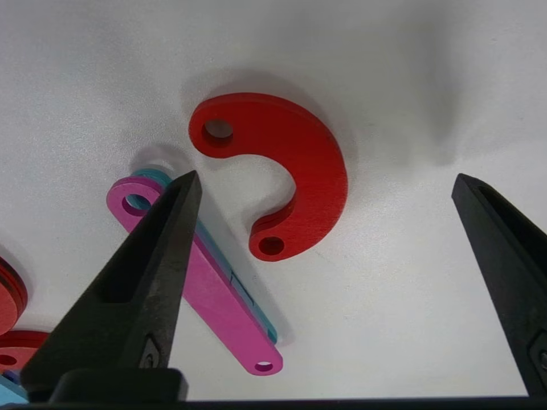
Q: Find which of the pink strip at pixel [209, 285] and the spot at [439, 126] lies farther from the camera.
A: The pink strip at pixel [209, 285].
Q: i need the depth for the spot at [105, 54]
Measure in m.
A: About 0.110 m.
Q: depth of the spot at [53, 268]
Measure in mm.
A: About 164 mm.
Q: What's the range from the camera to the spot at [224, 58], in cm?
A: About 11.0 cm.
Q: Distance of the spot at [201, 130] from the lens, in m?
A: About 0.117 m.
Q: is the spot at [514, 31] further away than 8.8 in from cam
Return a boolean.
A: False
